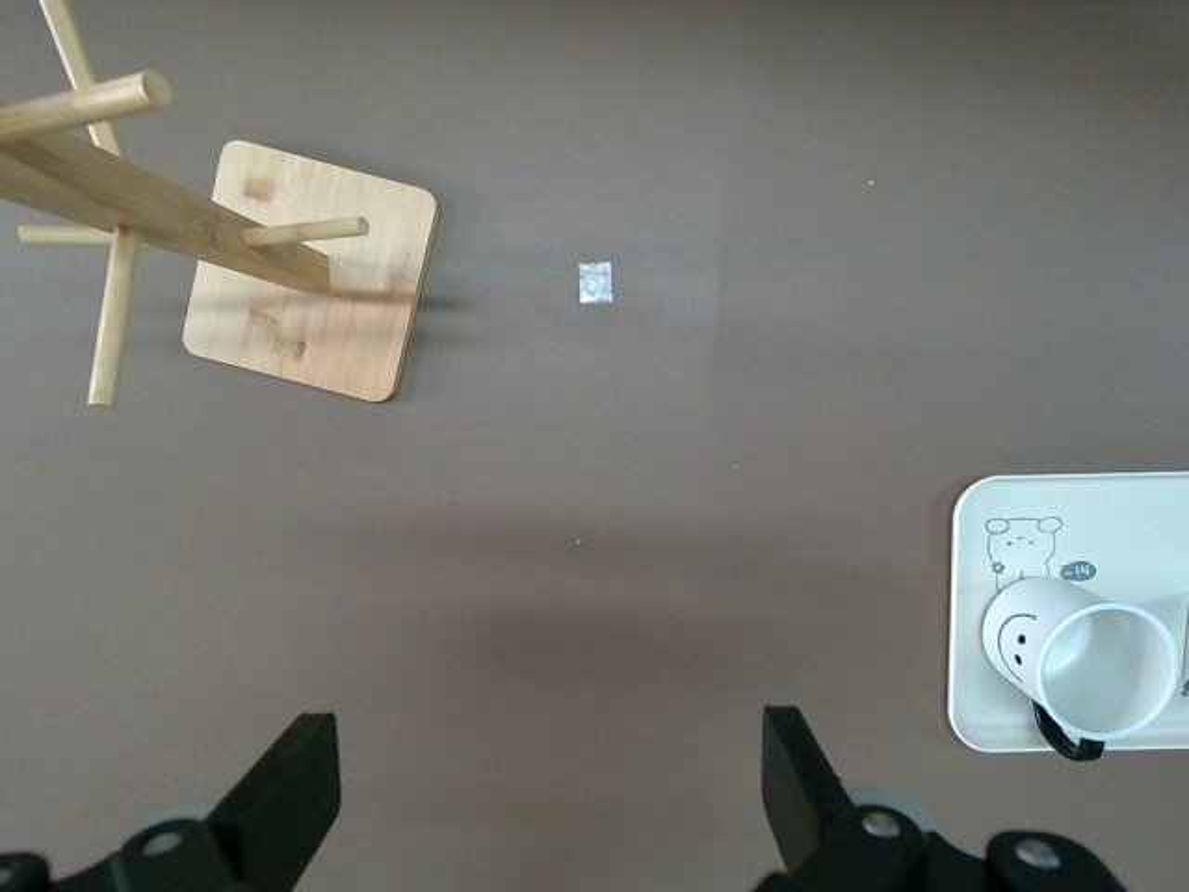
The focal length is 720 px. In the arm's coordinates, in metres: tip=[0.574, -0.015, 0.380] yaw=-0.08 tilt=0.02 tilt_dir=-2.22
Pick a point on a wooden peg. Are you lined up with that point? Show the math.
Wooden peg: pixel (344, 227)
Where the gripper would land: (594, 481)
Offset right in the image ≈ -0.124 m
Offset up in the image ≈ 0.161 m
Image right, in the arm's axes = (cos(yaw), sin(yaw)) = (cos(-0.08), sin(-0.08)) = (0.997, -0.080)
Image up, in the arm's axes = (-sin(yaw), cos(yaw)) = (0.080, 0.997)
Move = offset right × image right + offset up × image up = -0.124 × (0.997, -0.080) + 0.161 × (0.080, 0.997) = (-0.111, 0.170) m
Target = tip + move = (0.574, -0.015) + (-0.111, 0.170) = (0.463, 0.155) m
Distance to move = √((-0.111)² + 0.170²) = 0.203 m
Lined up (within 0.02 m)? 0.203 ≥ 0.02, so no
